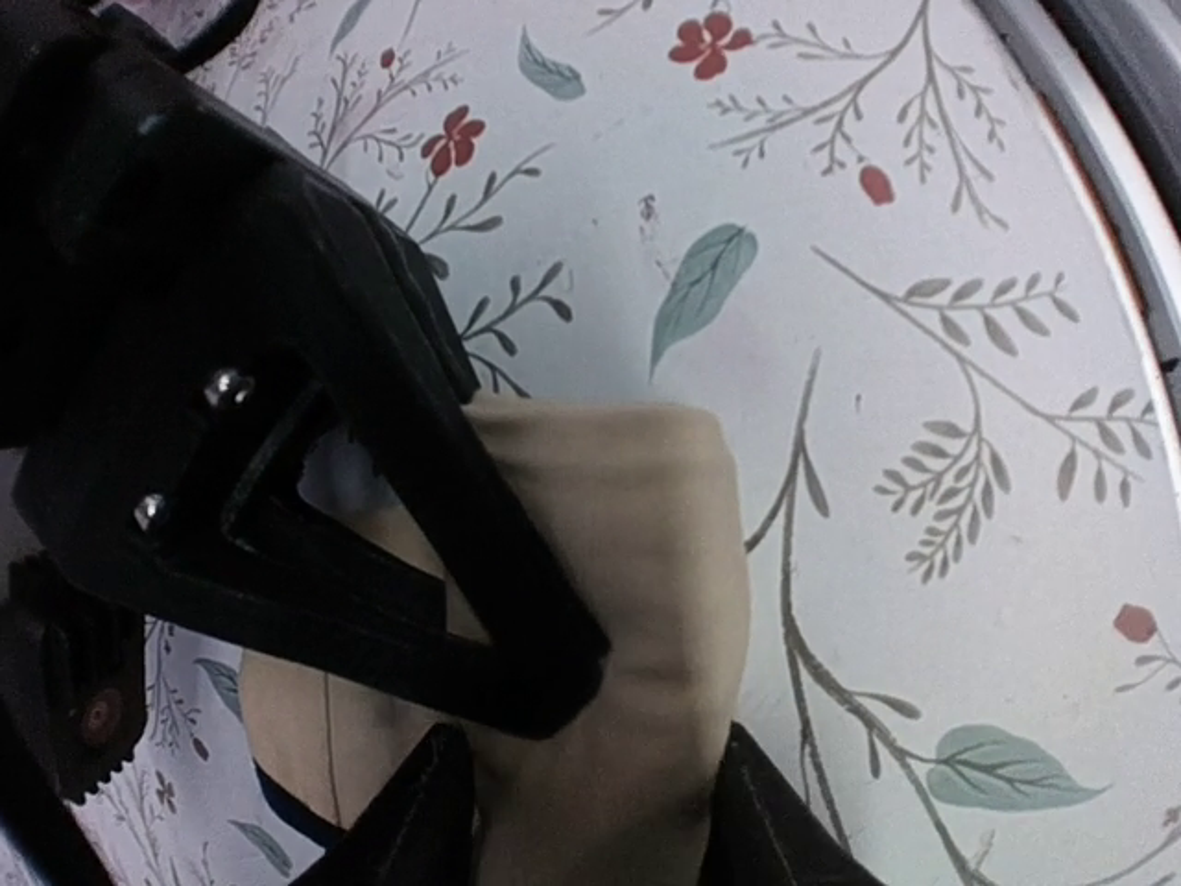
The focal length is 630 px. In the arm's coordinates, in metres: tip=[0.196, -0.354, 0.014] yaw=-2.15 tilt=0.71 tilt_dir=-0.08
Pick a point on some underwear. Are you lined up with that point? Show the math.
Underwear: at (637, 536)
Where the gripper would land if it went straight down: (587, 752)
Error right in the image ≈ 0.011 m
Error up in the image ≈ 0.036 m
Image right, in the arm's axes = (cos(yaw), sin(yaw)) = (cos(-2.15), sin(-2.15)) = (-0.547, -0.837)
Image up, in the arm's axes = (-sin(yaw), cos(yaw)) = (0.837, -0.547)
Move = error right * image right + error up * image up = 0.011 * (-0.547, -0.837) + 0.036 * (0.837, -0.547) = (0.024, -0.029) m
Target = tip + move = (0.196, -0.354) + (0.024, -0.029) = (0.220, -0.383) m
Length of the move = sqrt(0.024^2 + (-0.029)^2) = 0.038 m
Lined up (within 0.02 m)? 0.038 >= 0.02, so no
